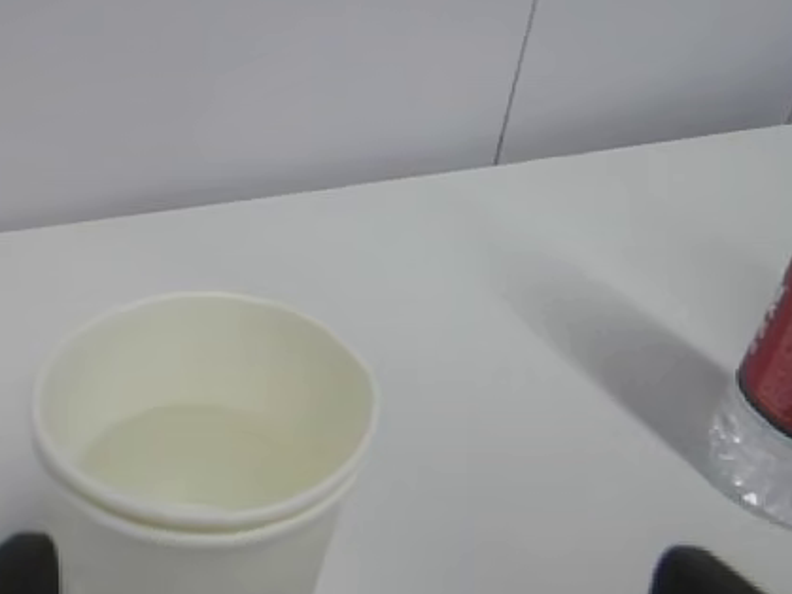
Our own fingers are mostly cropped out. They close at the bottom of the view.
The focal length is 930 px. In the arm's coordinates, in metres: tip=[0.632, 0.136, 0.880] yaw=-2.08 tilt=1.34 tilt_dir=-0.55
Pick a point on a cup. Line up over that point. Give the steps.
Cup: at (205, 420)
Going straight down, the gripper lands: below the image
Offset right in the image ≈ -0.028 m
Offset up in the image ≈ 0.094 m
Image right, in the arm's axes = (cos(yaw), sin(yaw)) = (cos(-2.08), sin(-2.08)) = (-0.487, -0.873)
Image up, in the arm's axes = (-sin(yaw), cos(yaw)) = (0.873, -0.487)
Move = offset right × image right + offset up × image up = -0.028 × (-0.487, -0.873) + 0.094 × (0.873, -0.487) = (0.096, -0.021) m
Goal = tip + move = (0.632, 0.136) + (0.096, -0.021) = (0.728, 0.115) m
Length of the move = √(0.096² + (-0.021)²) = 0.098 m
Lined up to begin with (within 0.02 m)? 0.098 ≥ 0.02, so no
